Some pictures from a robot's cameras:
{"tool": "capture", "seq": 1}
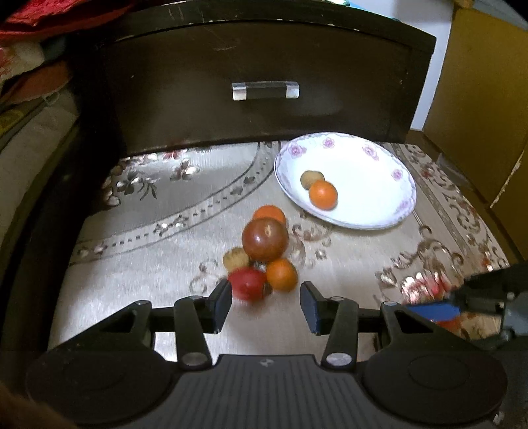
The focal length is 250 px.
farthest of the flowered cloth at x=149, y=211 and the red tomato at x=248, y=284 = flowered cloth
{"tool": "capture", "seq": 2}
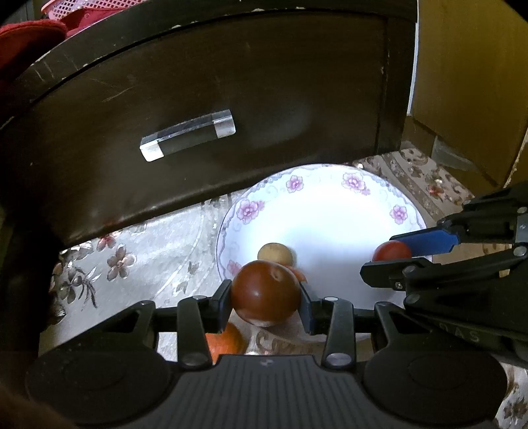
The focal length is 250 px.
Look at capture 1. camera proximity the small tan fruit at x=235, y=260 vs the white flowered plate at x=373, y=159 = small tan fruit
